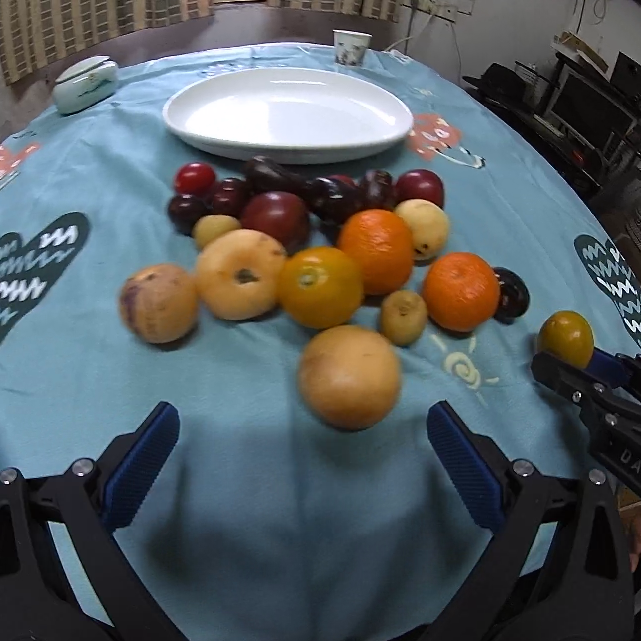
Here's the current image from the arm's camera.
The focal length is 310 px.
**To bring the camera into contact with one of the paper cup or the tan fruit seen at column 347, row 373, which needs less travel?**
the tan fruit

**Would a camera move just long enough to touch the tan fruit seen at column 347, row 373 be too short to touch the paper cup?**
yes

